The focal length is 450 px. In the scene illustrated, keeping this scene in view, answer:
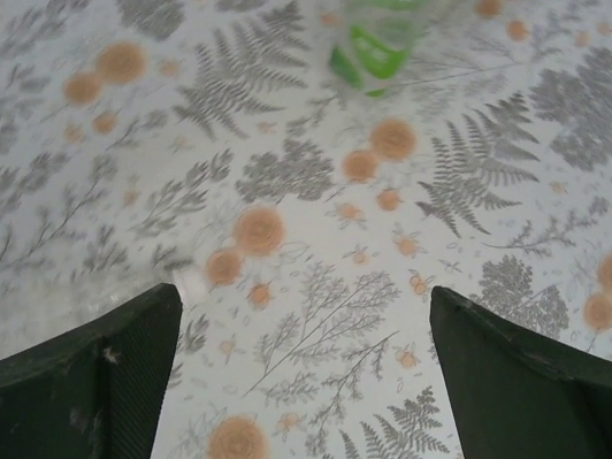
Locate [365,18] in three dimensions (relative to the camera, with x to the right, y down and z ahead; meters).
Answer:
(0.041, -0.146, 0.315)

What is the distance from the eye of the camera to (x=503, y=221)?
1.335 feet

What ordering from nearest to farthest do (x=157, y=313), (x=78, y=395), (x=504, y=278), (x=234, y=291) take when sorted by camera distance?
(x=78, y=395), (x=157, y=313), (x=234, y=291), (x=504, y=278)

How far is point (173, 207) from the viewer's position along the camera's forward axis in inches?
14.90

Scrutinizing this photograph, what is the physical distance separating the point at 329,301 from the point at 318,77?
0.203m

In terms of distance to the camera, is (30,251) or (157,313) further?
(30,251)

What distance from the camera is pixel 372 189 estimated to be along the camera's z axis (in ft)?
1.312

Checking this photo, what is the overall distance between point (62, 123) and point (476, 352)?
1.282 feet

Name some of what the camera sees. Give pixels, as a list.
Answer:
- green-tinted clear plastic bottle [379, 29]

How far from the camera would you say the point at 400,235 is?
395 millimetres

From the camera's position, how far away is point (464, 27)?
17.36 inches

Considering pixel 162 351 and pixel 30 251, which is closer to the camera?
pixel 162 351

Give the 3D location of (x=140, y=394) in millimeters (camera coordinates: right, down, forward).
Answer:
(-43, 42, 114)

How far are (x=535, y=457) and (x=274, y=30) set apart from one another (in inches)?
16.31

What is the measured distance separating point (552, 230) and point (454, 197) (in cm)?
9.5

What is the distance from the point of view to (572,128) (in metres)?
0.432

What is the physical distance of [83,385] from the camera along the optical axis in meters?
0.087

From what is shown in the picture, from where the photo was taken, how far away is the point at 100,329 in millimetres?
103
